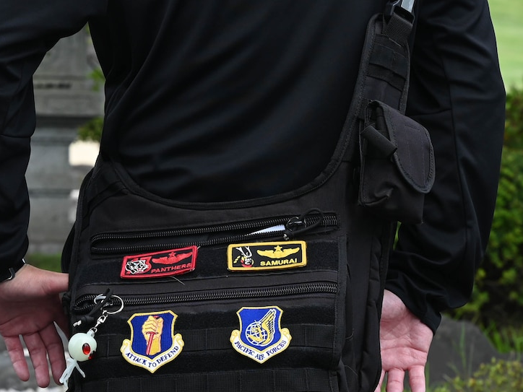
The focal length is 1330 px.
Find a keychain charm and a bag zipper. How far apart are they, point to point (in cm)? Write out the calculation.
Keychain charm: at (88, 337), depth ~ 146.7 cm
Bag zipper: at (216, 294), depth ~ 147.1 cm
Offset across the image ~ 14.8 cm
Depth offset = 147.1 - 146.7 = 0.4 cm
Straight-line distance = sqrt(offset across the image**2 + depth offset**2) = sqrt(14.8**2 + 0.4**2) = 14.8 cm
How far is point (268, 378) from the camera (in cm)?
145.3
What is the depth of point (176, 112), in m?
1.51
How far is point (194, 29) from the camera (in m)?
1.48
